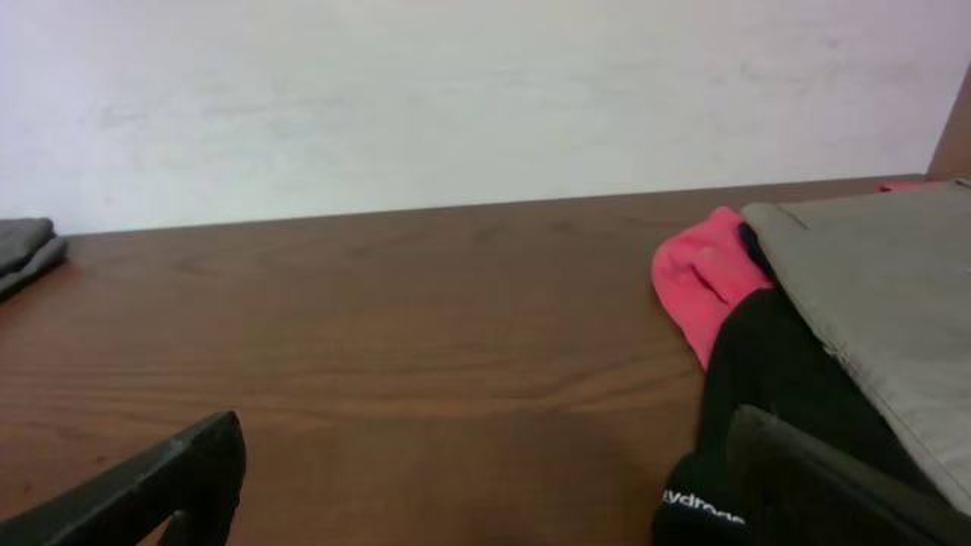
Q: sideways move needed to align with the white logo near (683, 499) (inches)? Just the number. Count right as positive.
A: 4.1
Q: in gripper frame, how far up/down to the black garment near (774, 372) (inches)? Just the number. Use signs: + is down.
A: 4.6
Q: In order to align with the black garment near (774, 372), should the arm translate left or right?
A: right
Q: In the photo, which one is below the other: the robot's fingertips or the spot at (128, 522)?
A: the spot at (128, 522)
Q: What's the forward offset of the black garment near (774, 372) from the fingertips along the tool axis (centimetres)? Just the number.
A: 18.5
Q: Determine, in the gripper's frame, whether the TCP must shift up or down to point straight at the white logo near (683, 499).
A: down
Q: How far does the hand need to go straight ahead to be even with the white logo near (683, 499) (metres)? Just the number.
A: 0.110
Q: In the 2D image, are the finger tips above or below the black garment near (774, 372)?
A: below
